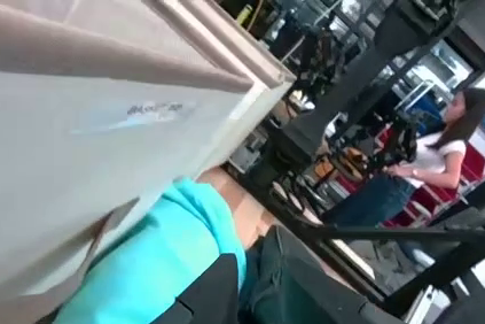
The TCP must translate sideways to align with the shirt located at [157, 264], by 2.3 inches to the left.
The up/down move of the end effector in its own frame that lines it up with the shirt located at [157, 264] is 3.0 inches down.
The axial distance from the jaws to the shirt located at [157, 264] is 5.8 inches.
